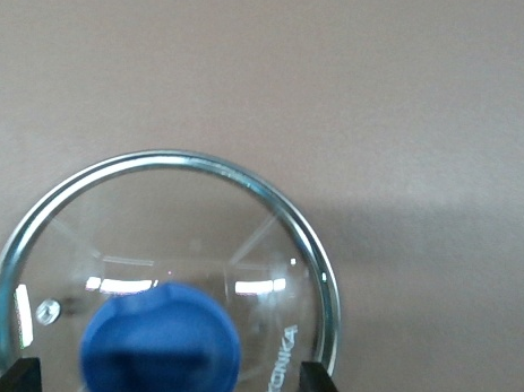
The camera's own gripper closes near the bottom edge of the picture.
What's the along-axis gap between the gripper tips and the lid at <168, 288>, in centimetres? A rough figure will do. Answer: 2 cm
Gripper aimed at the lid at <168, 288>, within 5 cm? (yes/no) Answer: Yes
